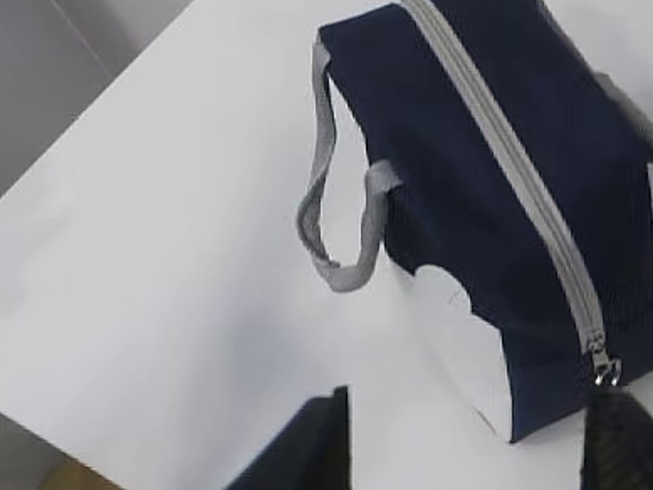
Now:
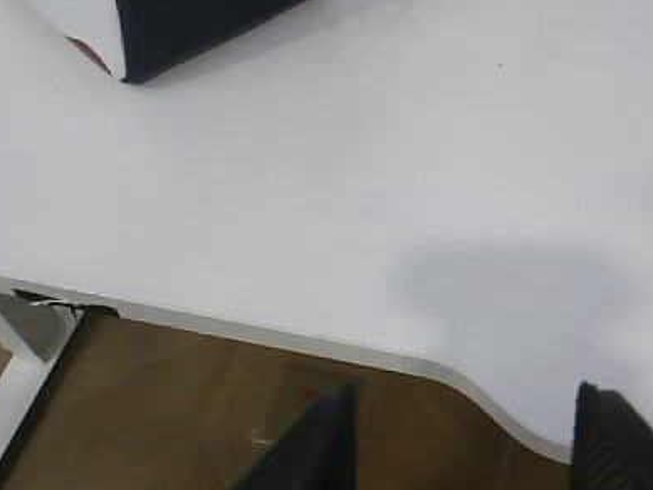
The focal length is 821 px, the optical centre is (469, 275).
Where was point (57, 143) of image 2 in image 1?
[457, 488]
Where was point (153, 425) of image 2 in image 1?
out of view
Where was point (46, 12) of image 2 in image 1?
[460, 379]
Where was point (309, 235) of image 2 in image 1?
out of view
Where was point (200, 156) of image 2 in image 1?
out of view
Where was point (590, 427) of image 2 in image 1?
on the gripper
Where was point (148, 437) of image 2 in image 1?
out of view
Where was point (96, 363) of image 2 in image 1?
hidden
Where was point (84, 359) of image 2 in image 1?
hidden
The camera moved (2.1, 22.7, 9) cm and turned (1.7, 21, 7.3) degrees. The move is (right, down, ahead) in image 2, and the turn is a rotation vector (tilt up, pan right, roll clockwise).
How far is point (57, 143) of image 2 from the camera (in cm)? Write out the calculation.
In image 1: (457, 488)
Lens distortion: small
With the camera's turn undone = (457, 488) rotated by (-1.7, -21, -7.3) degrees = (172, 551)
Shift in y = 551 - 143 = 408 px
Pixels from centre = 551 - 275 = 276 px
Depth = (focal length × move down - pixels from centre × move ahead) / shift = (821 × 22.7 - 276 × 9) / 408 = (18636.7 - 2484) / 408 = 16152.7 / 408 = 39.6 cm
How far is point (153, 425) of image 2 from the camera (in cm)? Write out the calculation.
In image 1: out of view, so can't triangulate
Estimated depth ≈ 115.8 cm
